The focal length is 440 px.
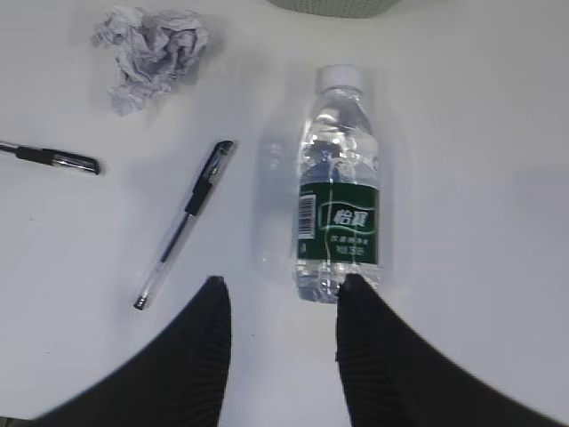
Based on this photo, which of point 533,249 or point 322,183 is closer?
point 322,183

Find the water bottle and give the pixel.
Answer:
(340, 192)

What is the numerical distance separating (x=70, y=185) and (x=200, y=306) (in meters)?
0.308

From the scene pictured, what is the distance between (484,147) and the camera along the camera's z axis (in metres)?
0.367

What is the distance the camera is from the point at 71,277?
34.8cm

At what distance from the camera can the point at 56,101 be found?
0.372 m

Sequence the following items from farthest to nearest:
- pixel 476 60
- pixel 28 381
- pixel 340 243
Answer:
1. pixel 476 60
2. pixel 28 381
3. pixel 340 243

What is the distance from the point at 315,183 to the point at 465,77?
17.6 centimetres

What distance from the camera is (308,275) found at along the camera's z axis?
300mm

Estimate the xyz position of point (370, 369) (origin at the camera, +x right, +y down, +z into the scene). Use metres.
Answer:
(0.016, 0.033, 0.084)

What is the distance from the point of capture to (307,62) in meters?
0.380

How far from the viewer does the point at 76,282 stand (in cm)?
34.8

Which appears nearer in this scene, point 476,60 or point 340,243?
point 340,243

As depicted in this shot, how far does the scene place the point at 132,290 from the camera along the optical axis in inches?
13.64

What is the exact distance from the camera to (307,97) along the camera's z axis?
0.374m

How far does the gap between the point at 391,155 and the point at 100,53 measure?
0.865 ft

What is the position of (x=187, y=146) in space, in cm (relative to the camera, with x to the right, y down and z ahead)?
(-8.3, -4.2, 36.6)

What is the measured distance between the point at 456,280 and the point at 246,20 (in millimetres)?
282
